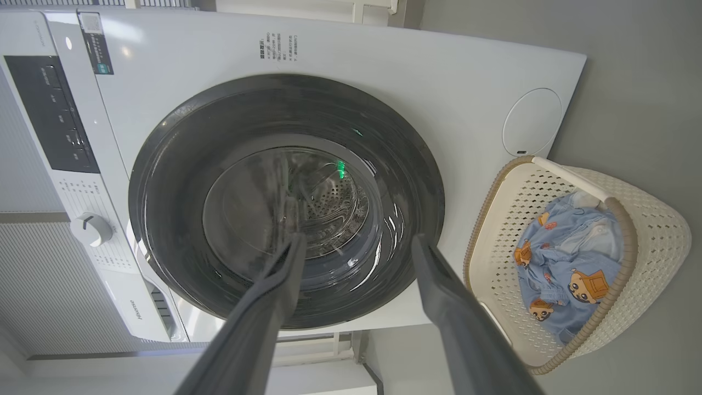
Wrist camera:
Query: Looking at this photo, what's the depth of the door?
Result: about 0.356 m
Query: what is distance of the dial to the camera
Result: about 0.403 m
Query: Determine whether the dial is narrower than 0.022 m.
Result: no
